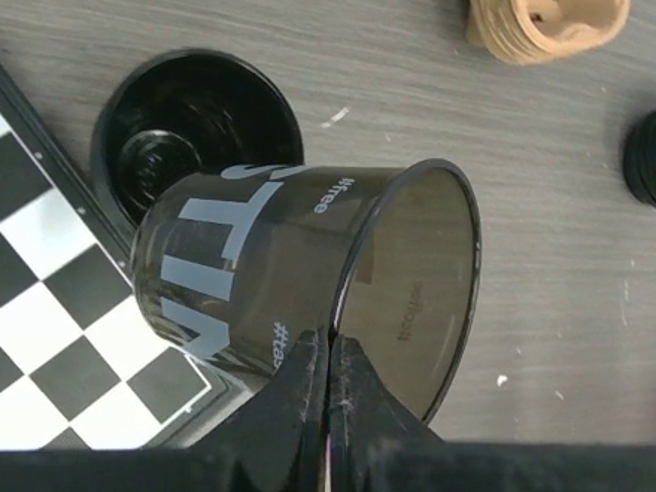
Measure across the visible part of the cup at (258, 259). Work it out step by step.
True span ≈ 11.3 cm
Edge pixels: (135, 238), (475, 297)
Span in the image = sqrt((475 - 135)^2 + (297 - 238)^2) = 345 px
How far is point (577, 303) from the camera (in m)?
0.540
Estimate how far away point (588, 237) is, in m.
0.542
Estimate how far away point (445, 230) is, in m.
0.199
